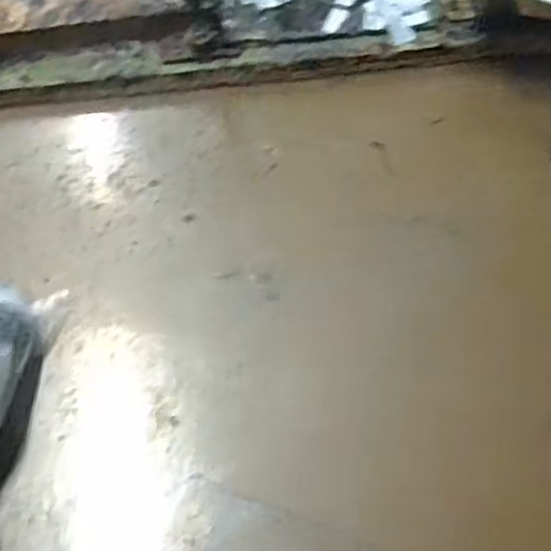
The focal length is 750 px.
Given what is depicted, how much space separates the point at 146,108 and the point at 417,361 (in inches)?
8.73

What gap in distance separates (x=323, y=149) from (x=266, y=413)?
16.4cm

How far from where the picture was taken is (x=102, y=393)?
15.21 inches

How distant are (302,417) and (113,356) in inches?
4.03

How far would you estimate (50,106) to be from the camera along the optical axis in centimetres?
45.0

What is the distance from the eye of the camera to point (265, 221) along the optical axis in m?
0.430

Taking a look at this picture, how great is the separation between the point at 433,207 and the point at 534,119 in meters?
0.100

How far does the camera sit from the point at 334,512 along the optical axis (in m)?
0.378

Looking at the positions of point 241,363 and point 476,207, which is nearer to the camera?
point 241,363

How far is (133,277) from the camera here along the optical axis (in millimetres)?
413

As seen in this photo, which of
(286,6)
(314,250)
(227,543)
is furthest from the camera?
(286,6)

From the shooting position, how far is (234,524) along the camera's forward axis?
37.0cm

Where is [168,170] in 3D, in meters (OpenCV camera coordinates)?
(-0.063, -0.063, 0.438)

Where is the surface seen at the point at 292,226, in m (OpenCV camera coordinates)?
(0.010, -0.029, 0.429)

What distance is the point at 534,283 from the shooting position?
0.430 m

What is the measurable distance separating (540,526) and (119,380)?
8.60 inches

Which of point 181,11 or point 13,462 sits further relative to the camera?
point 181,11

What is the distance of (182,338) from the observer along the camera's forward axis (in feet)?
1.312

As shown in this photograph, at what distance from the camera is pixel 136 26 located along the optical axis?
17.36 inches

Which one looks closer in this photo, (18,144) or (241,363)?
(241,363)

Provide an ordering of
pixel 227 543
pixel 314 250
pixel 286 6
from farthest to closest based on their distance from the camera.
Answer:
pixel 286 6 > pixel 314 250 > pixel 227 543

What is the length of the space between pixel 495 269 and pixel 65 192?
9.89 inches

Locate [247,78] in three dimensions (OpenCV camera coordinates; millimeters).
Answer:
(-18, -124, 459)
